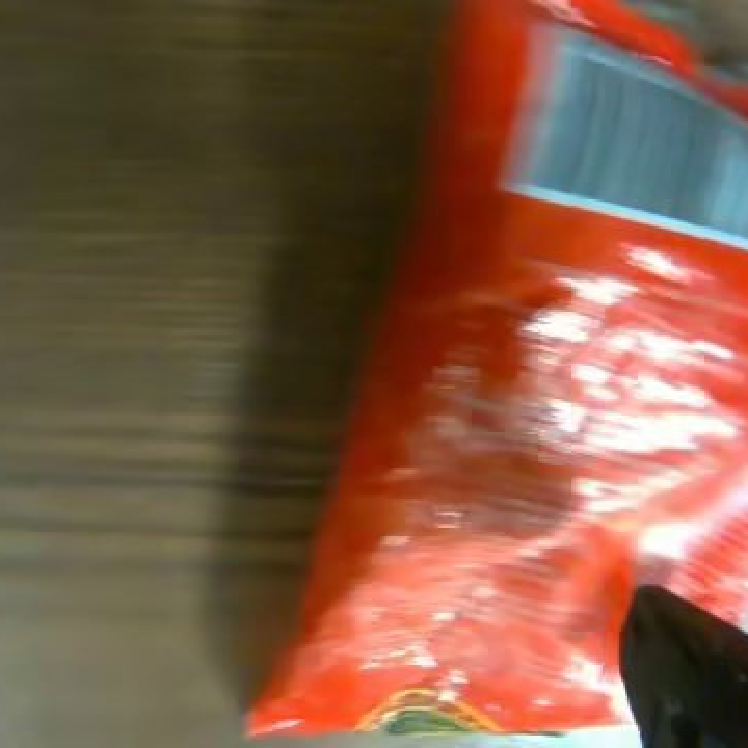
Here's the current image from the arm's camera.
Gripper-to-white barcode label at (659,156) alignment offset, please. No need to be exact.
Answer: Slide 5 centimeters to the right and 6 centimeters up.
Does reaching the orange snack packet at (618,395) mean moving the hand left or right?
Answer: The orange snack packet at (618,395)? right.
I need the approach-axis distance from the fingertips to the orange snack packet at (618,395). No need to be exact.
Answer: Close to 3 centimeters.
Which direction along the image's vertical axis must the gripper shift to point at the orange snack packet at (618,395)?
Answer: Go up.
